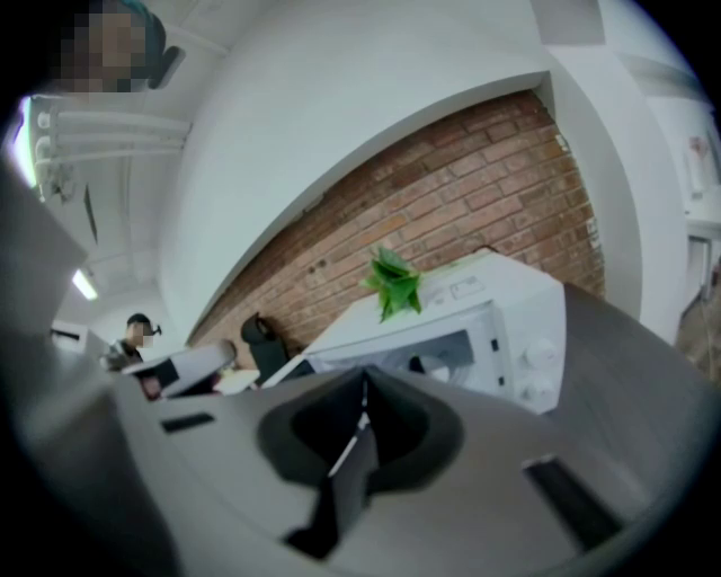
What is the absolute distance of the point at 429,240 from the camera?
1.747 feet

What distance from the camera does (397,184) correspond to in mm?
514

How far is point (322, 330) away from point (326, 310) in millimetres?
123

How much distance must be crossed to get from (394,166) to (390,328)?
20.90 inches

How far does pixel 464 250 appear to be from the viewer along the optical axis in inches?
19.66

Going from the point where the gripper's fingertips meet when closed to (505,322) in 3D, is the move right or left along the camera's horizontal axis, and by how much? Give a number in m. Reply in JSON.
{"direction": "right", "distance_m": 0.163}

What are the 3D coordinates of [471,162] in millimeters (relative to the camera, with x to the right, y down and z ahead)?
(336, -387, 410)

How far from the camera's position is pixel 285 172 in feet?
1.631

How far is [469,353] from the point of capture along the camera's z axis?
36.1cm

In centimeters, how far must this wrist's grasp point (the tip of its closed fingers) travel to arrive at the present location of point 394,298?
17.7

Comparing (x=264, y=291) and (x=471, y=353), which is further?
(x=264, y=291)

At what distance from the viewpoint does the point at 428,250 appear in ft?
1.783

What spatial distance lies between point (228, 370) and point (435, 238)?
2.353 m

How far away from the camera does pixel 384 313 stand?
307 millimetres

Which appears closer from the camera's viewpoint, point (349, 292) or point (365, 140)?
point (365, 140)

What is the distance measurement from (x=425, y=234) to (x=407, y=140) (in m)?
0.330

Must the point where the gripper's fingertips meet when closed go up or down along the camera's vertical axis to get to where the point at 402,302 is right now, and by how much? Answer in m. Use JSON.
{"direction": "up", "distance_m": 0.028}

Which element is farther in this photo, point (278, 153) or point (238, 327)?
point (238, 327)

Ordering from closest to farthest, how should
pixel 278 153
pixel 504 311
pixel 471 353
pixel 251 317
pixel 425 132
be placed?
pixel 504 311
pixel 471 353
pixel 425 132
pixel 278 153
pixel 251 317

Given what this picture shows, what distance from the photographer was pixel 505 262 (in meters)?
0.242

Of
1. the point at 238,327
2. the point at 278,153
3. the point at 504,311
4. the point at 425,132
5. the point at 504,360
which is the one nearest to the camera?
the point at 504,311

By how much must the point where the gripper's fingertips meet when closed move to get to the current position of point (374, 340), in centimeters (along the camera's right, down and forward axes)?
(2.3, 3.3, 15.2)

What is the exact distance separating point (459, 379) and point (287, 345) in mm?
968

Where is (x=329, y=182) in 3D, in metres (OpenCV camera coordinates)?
(-0.117, -0.353, 0.517)

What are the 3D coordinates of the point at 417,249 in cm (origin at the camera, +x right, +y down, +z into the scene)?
(18.1, -12.5, 55.6)

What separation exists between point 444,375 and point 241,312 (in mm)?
1338

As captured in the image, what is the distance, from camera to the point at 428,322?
0.218 m
